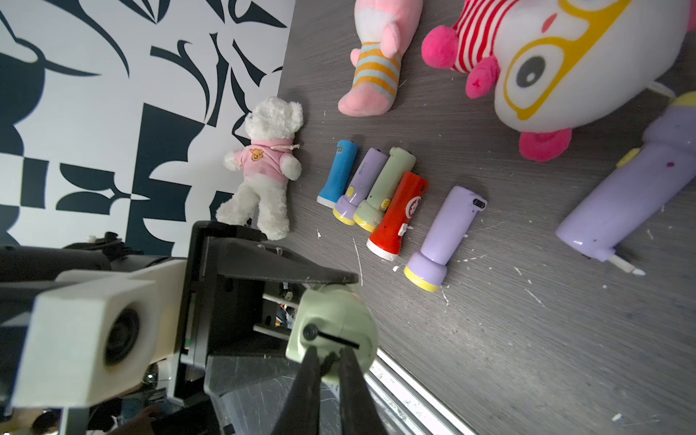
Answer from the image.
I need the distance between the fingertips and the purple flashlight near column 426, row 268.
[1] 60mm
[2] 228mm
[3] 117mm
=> 2
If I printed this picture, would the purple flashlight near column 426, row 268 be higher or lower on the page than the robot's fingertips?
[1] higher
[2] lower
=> 1
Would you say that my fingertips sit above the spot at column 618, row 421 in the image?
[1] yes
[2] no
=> 1
